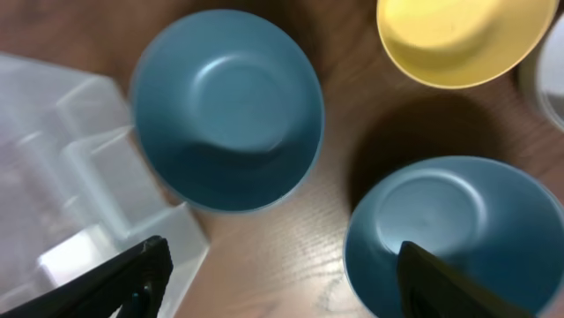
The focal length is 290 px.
Question: Check which of the spot at (49, 44) and the spot at (550, 216) is farther from the camera.
Answer: the spot at (49, 44)

Question: Of the spot at (370, 73) and the spot at (214, 285), which one is farther from the camera?
Answer: the spot at (214, 285)

Question: Which is further off, the spot at (515, 171) or the spot at (407, 53)?
Answer: the spot at (407, 53)

